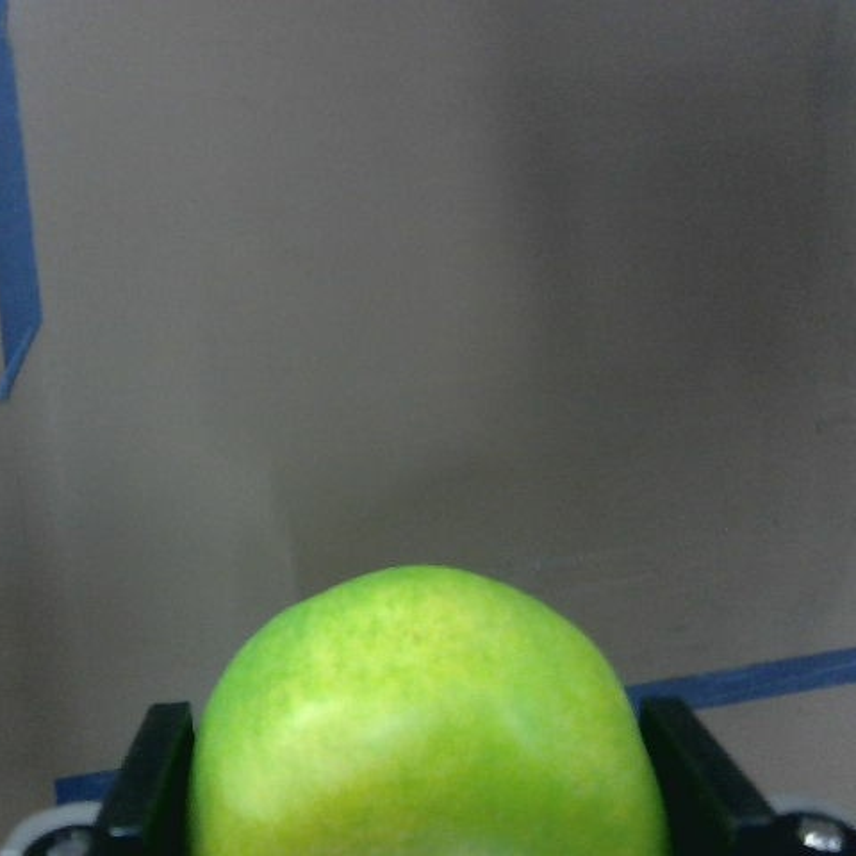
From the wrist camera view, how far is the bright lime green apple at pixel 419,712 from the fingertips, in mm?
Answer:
16 mm
